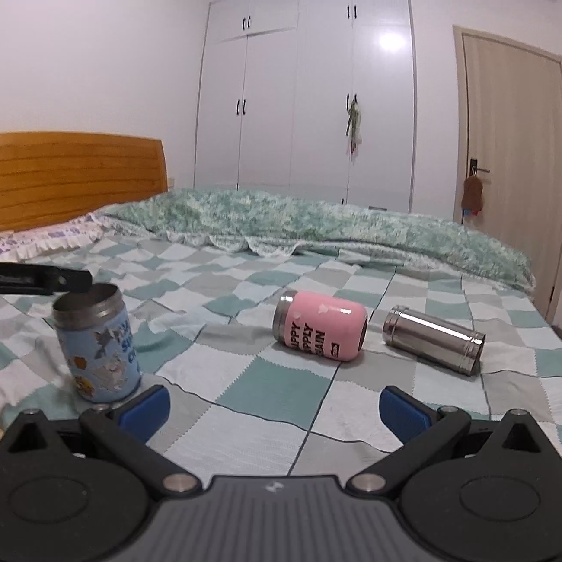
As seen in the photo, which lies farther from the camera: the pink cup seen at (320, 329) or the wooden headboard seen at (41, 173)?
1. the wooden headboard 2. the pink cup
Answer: 1. the wooden headboard
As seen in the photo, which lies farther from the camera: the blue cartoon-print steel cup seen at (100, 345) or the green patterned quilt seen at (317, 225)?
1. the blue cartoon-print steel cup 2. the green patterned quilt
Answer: 2. the green patterned quilt
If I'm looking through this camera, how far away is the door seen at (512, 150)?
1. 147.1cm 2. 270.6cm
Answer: 1. 147.1cm
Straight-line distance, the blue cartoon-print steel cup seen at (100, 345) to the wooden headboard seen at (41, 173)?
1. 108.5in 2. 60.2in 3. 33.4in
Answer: 2. 60.2in
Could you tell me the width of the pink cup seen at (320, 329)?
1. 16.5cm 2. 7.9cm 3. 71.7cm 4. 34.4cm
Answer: 2. 7.9cm
